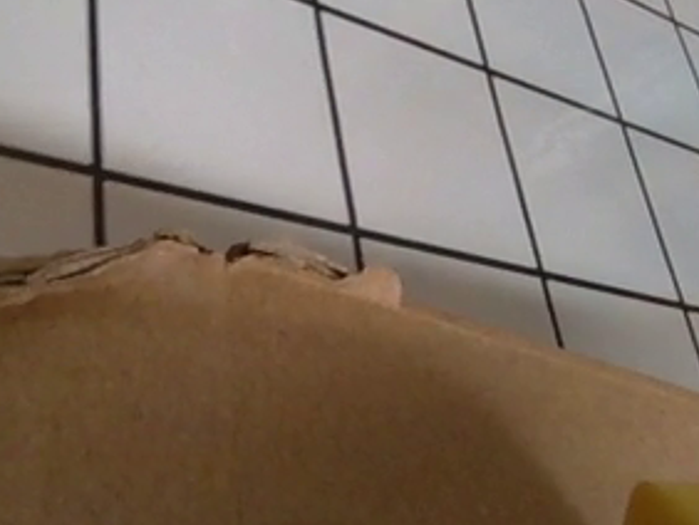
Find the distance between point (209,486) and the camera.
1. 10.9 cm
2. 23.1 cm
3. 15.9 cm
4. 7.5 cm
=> 4. 7.5 cm
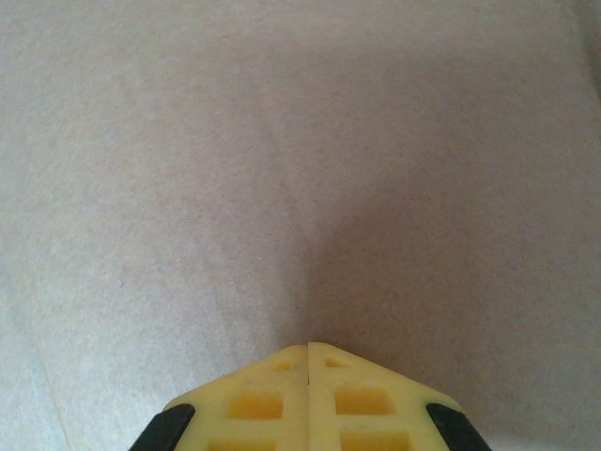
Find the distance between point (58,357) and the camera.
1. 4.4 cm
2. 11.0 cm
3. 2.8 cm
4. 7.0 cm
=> 2. 11.0 cm
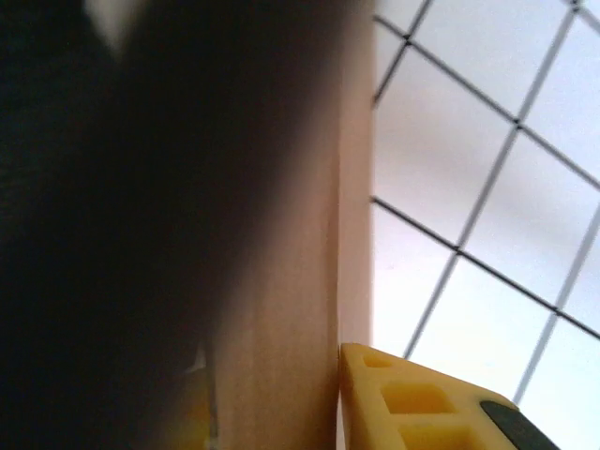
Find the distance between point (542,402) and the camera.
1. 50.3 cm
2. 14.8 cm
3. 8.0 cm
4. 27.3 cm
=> 4. 27.3 cm
